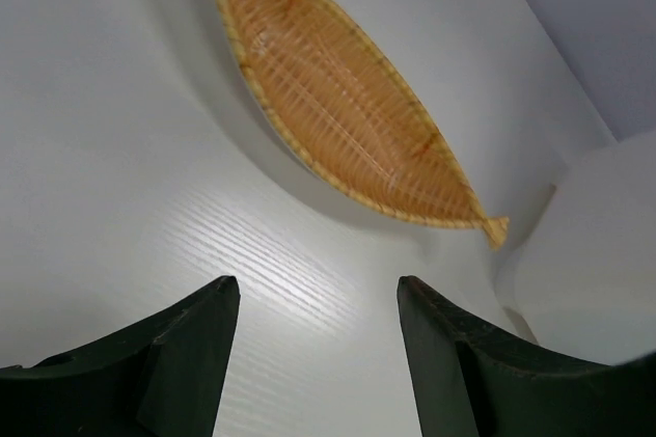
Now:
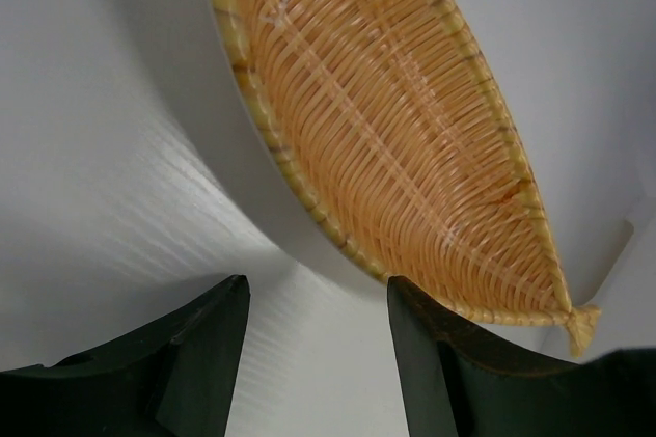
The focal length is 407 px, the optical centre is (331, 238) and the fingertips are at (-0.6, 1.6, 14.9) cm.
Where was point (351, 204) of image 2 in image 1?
[319, 155]
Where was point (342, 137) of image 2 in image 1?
[307, 115]
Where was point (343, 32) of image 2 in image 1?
[300, 55]
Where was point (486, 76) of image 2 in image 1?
[392, 71]
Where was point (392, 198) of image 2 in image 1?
[346, 153]
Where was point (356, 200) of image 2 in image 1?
[321, 152]
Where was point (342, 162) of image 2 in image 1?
[308, 130]
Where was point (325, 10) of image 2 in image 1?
[287, 43]
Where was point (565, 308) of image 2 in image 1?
[480, 216]
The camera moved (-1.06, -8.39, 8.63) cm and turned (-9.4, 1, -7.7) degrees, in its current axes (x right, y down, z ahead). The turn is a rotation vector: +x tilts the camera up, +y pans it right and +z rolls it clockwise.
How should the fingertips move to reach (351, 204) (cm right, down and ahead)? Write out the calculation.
Same point in image 1: (319, 155)
Lens distortion: small
With the camera's turn undone = (319, 155) rotated by (9.4, -1, 7.7) degrees = (328, 81)
Parallax in y = 81 − 204 = -123 px
Pixels from centre = 81 − 238 = -157 px
Depth = (focal length × move down − pixels from centre × move ahead) / parallax = (407 × (-8.39) − (-157) × 8.63) / (-123) = (-3414.73 − (-1354.91)) / (-123) = -2059.82 / (-123) = 16.7 cm
Right of the camera = (x − centre x) × depth / focal length = (351 − 331) × 16.7 / 407 = 0.8 cm
Down from the camera = (y − centre y) × depth / focal length = (204 − 238) × 16.7 / 407 = -1.4 cm
From the fingertips = (right, down, depth) − fingertips = (0.8, -1.4, 16.7) − (-0.6, 1.6, 14.9) = (1.4, -3.0, 1.8) cm
If I closed now, would that point be between the fingertips? no
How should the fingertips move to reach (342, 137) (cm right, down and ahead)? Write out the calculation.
Same point in image 1: (307, 115)
Lens distortion: small
With the camera's turn undone = (307, 115) rotated by (9.4, -1, 7.7) degrees = (321, 35)
Parallax in y = 35 − 137 = -102 px
Pixels from centre = 35 − 238 = -203 px
Depth = (focal length × move down − pixels from centre × move ahead) / parallax = (407 × (-8.39) − (-203) × 8.63) / (-102) = (-3414.73 − (-1751.89)) / (-102) = -1662.84 / (-102) = 16.3 cm
Right of the camera = (x − centre x) × depth / focal length = (342 − 331) × 16.3 / 407 = 0.4 cm
Down from the camera = (y − centre y) × depth / focal length = (137 − 238) × 16.3 / 407 = -4.0 cm
From the fingertips = (right, down, depth) − fingertips = (0.4, -4.0, 16.3) − (-0.6, 1.6, 14.9) = (1.0, -5.6, 1.4) cm
If I closed now, would that point be between the fingertips? no
